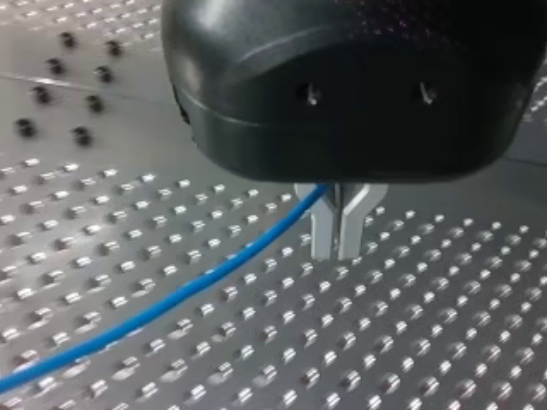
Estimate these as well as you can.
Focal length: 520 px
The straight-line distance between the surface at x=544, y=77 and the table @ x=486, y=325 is 30.5 cm.
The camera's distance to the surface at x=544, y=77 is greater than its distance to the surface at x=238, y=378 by 24.8 cm.
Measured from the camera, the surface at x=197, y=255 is 26.8 cm away.
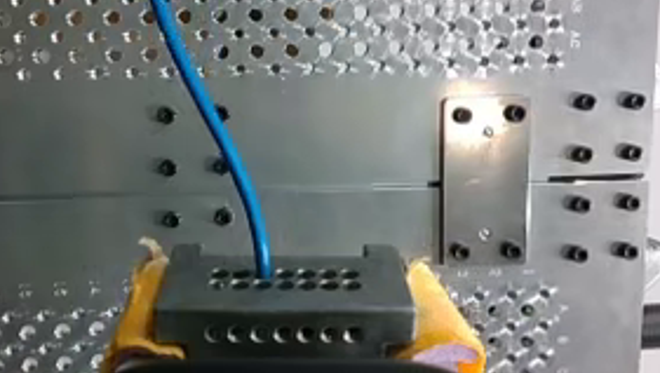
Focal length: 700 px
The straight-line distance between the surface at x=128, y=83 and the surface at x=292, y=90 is 9.3 cm.
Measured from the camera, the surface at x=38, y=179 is 39.3 cm away.
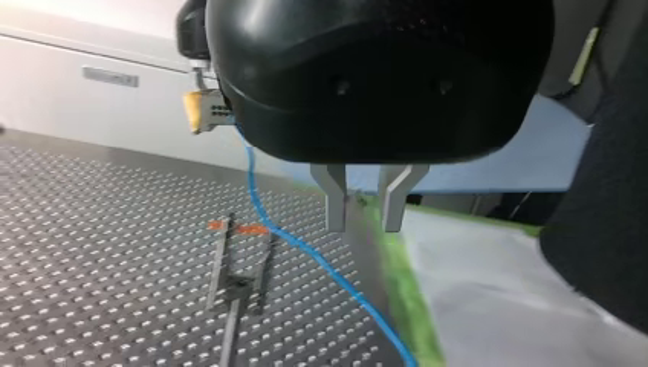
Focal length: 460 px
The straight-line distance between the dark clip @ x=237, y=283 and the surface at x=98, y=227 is 30.2 cm.
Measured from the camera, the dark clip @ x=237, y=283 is 27.3 cm away.
